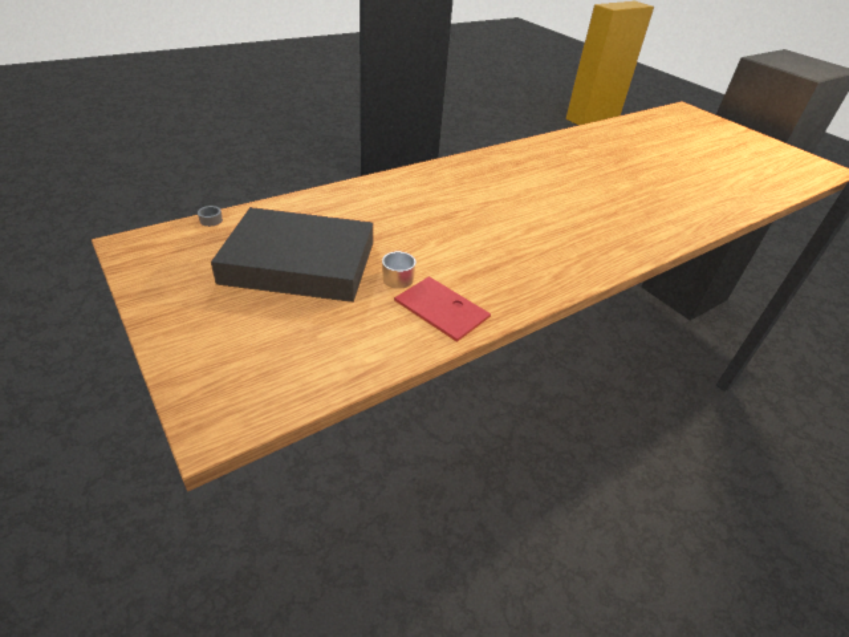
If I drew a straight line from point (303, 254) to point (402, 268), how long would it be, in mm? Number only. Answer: 190
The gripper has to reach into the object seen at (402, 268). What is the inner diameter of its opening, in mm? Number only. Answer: 57
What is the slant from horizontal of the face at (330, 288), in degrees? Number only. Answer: 90
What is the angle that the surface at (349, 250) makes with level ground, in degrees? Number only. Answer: 0
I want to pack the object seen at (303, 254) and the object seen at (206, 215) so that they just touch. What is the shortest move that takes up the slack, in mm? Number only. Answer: 71
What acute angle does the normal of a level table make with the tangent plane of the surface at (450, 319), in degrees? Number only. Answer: 90
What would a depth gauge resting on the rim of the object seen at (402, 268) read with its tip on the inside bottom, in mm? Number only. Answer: 39
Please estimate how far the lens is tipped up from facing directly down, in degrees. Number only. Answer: 49
